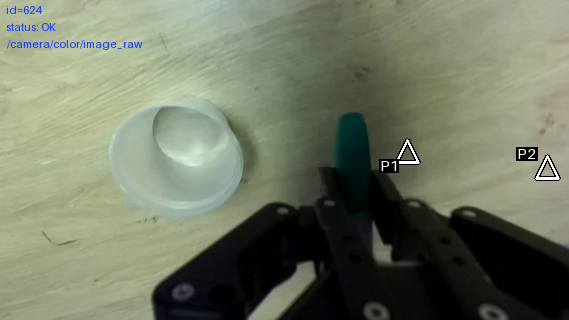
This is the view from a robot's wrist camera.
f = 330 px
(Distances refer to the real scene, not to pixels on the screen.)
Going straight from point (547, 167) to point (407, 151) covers 0.19 m.
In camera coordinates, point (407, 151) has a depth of 0.40 m.
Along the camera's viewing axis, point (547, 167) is 0.42 m out.
